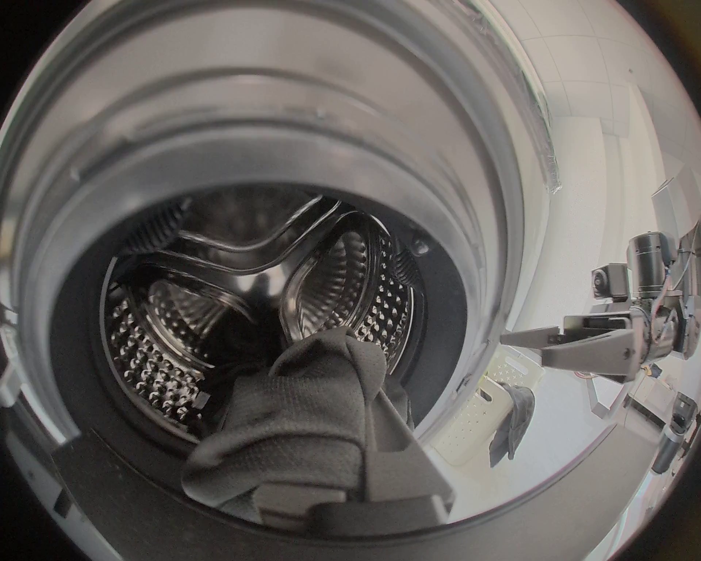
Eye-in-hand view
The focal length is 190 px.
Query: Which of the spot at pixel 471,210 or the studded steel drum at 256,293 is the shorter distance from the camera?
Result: Should be the spot at pixel 471,210.
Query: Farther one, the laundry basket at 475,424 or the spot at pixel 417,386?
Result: Probably the laundry basket at 475,424.
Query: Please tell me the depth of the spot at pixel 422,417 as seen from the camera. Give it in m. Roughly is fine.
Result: About 0.17 m.
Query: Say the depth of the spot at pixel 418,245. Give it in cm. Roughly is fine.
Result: Close to 9 cm.
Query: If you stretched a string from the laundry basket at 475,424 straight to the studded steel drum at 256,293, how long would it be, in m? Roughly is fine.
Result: It's about 0.65 m.
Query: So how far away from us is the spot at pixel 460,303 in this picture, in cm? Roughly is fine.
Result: 12 cm from the camera.
